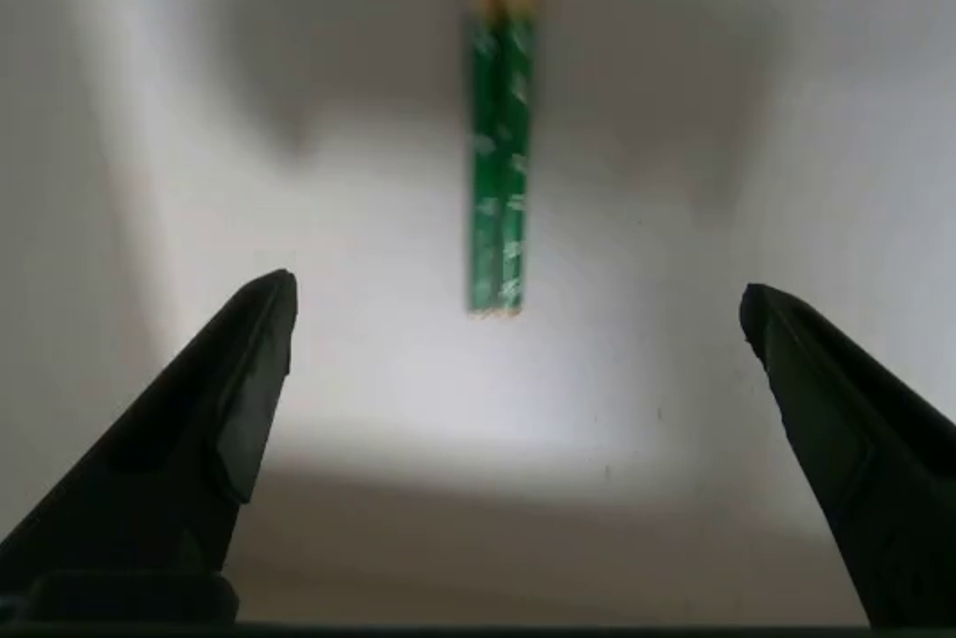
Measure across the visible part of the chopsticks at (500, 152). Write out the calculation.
True span: about 1.3 cm
Edges: (474, 152), (526, 153)
Apparent span = sqrt((526 - 474)^2 + (153 - 152)^2) = 52 px
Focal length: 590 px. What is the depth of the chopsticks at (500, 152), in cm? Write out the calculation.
Distance from the camera = focal length * true span / apparent span = 590 * 1.3 / 52 = 14.8 cm
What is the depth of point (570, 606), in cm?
23.2
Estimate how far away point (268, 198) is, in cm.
15.3
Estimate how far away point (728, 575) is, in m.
0.215
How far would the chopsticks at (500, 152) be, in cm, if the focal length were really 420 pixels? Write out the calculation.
Distance from the camera = focal length * true span / apparent span = 420 * 1.3 / 52 = 10.5 cm
